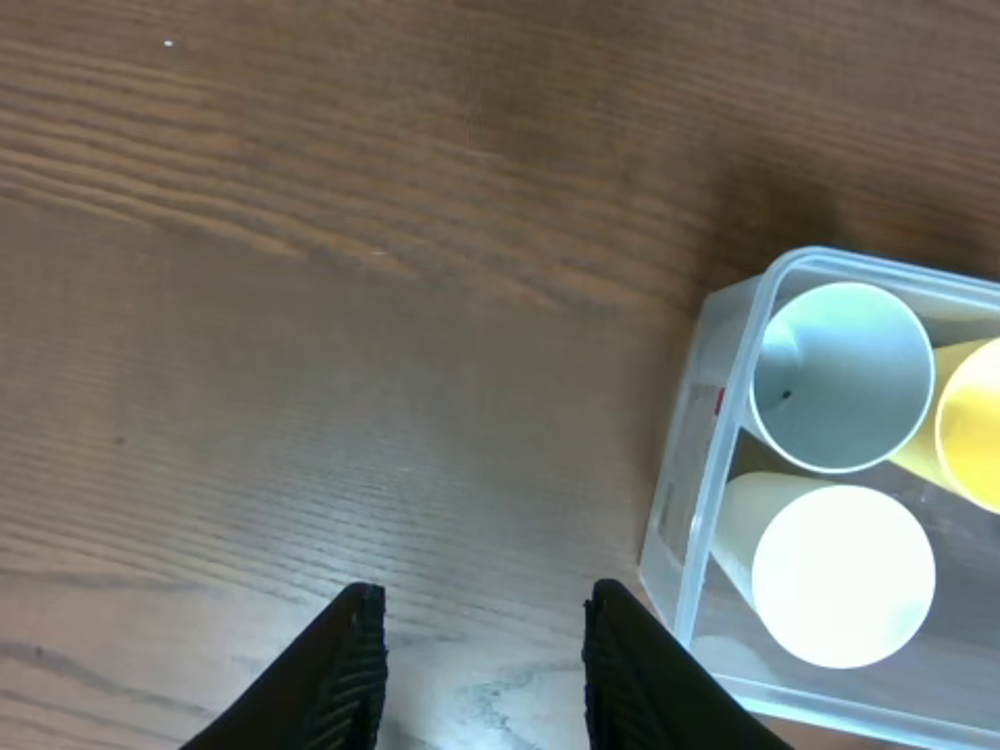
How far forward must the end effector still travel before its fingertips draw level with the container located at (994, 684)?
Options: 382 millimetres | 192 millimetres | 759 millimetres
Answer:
192 millimetres
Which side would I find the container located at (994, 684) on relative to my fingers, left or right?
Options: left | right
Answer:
right
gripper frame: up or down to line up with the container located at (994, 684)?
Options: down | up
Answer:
down
